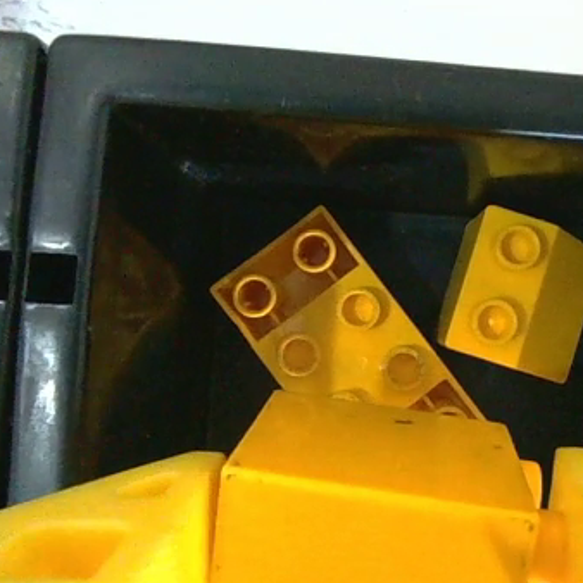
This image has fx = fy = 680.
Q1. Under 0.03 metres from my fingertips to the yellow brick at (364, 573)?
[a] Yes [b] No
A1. [a]

